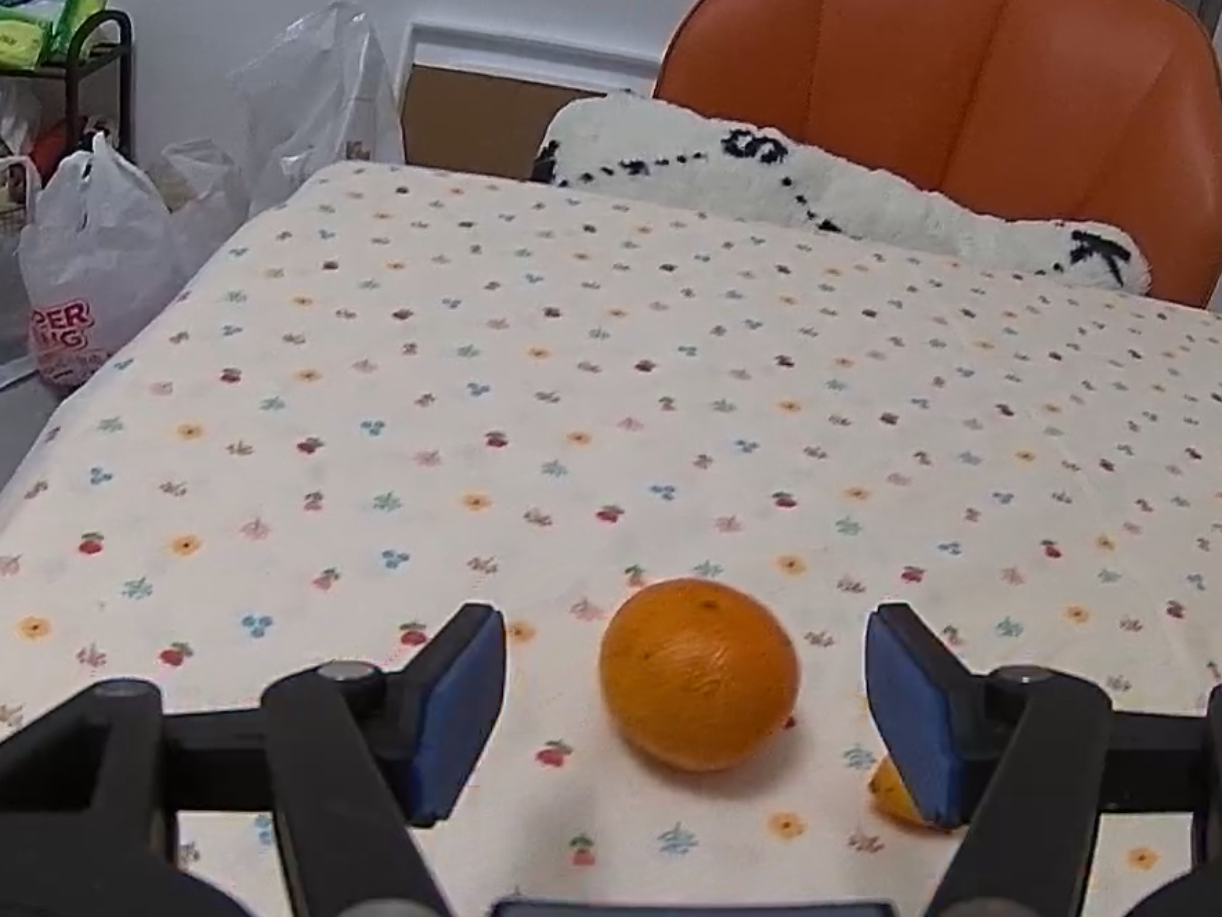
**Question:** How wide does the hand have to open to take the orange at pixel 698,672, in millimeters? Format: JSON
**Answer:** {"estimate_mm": 41}

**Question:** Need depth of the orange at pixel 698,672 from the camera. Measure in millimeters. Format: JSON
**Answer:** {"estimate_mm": 200}

